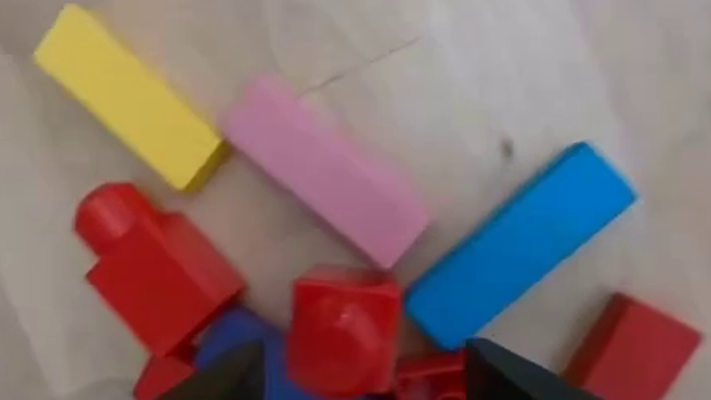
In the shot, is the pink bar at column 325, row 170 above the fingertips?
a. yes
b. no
a.

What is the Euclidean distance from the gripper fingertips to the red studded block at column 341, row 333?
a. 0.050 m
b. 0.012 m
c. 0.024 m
c.

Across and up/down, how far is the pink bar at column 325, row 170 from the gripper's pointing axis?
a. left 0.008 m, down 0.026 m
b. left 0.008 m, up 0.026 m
b.

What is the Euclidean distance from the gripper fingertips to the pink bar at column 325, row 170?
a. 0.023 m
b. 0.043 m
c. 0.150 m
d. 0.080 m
d.

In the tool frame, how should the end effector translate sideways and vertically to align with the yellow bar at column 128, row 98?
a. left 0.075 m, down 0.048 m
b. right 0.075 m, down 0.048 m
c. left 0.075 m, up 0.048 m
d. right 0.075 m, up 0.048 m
c.

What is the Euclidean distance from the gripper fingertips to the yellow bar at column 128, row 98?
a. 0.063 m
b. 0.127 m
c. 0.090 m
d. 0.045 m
b.

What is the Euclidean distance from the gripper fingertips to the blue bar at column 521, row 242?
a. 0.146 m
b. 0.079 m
b.

